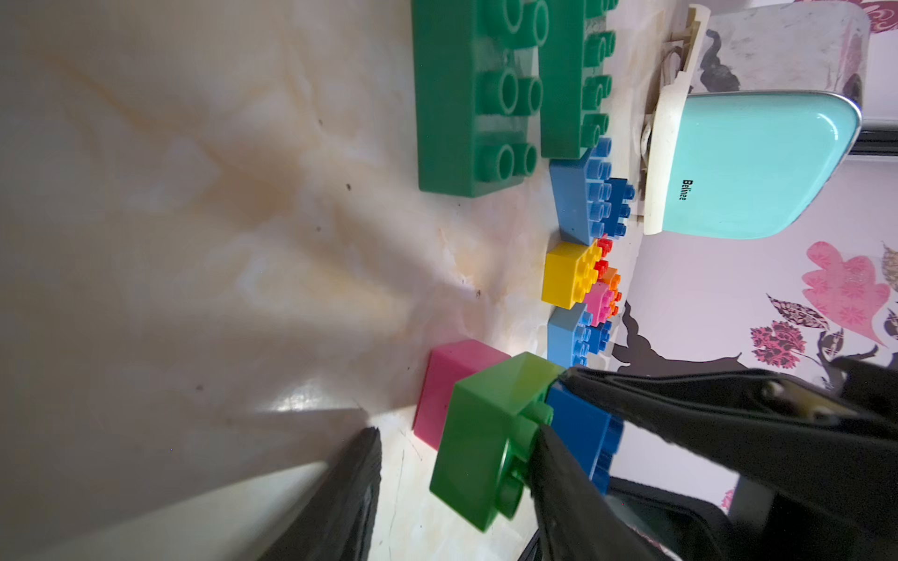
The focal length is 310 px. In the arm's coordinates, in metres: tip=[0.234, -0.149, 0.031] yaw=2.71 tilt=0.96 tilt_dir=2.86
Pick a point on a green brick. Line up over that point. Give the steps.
Green brick: pixel (485, 438)
Where the gripper would land: (451, 447)
Gap right in the picture ≈ -0.001 m
Gap up in the picture ≈ 0.012 m
Picture right, in the arm's axes = (cos(yaw), sin(yaw)) = (cos(2.71), sin(2.71)) = (-0.908, 0.418)
Picture up, in the arm's axes = (-sin(yaw), cos(yaw)) = (-0.418, -0.908)
Move = gap right * picture right + gap up * picture up = -0.001 * (-0.908, 0.418) + 0.012 * (-0.418, -0.908) = (-0.004, -0.011) m
Goal = tip + move = (0.234, -0.149) + (-0.004, -0.011) = (0.230, -0.160) m
Length of the move = sqrt((-0.004)^2 + (-0.011)^2) = 0.012 m
Already lined up (within 0.02 m)? 0.012 < 0.02, so yes
